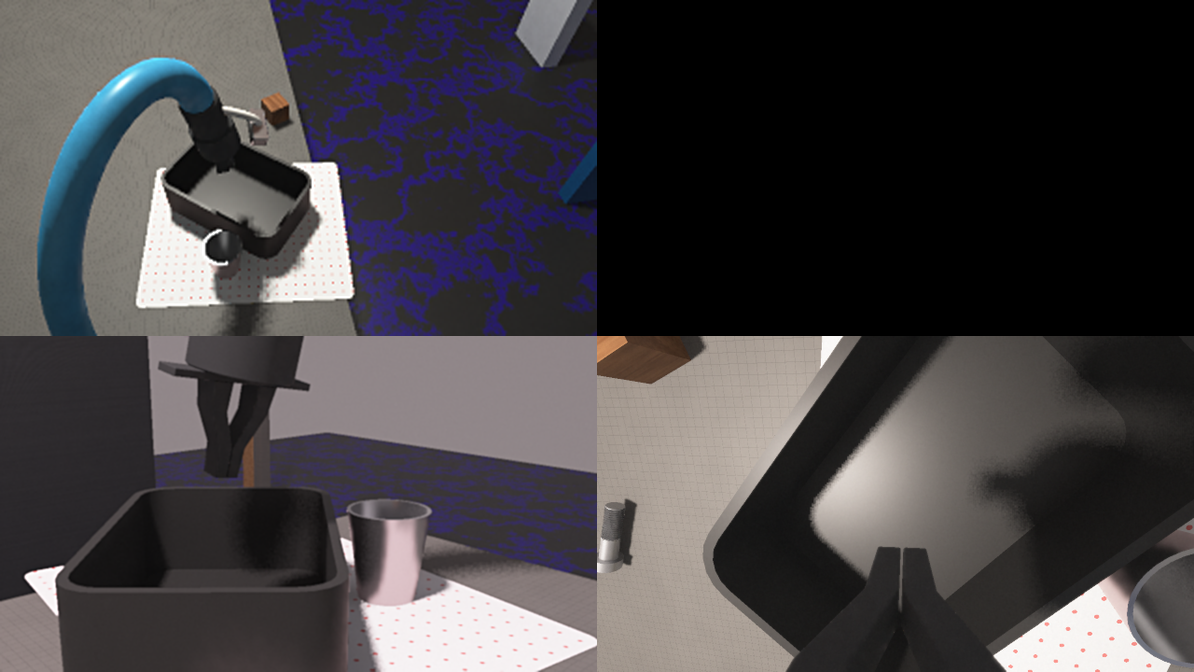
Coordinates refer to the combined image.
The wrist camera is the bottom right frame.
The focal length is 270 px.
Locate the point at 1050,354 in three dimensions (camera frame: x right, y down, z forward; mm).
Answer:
(111, -107, 195)

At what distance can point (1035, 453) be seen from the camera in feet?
0.698

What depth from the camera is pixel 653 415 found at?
0.266 meters

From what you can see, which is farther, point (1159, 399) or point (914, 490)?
point (914, 490)

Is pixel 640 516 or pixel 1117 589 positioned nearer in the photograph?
pixel 1117 589

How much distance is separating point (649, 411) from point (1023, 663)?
440 mm

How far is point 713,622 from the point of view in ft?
1.057

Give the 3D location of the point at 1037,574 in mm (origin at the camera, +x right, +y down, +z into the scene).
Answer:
(94, 46, 179)

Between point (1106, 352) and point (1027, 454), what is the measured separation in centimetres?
7.8

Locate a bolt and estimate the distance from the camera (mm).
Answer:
(611, 539), 294 mm

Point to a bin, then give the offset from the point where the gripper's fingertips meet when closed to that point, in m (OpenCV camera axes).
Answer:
(962, 479), offset (0.054, -0.047, 0.112)

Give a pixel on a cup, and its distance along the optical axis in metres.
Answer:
[1159,598], 0.194 metres

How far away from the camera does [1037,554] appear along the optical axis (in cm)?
19.5

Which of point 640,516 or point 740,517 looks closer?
point 740,517

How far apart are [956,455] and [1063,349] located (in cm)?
10.0

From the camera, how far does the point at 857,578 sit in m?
0.269

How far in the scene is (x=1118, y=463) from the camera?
198 mm

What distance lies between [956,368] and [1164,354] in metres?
0.117

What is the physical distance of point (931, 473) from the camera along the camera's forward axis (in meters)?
0.231

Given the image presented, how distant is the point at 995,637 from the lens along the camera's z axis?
0.549 feet
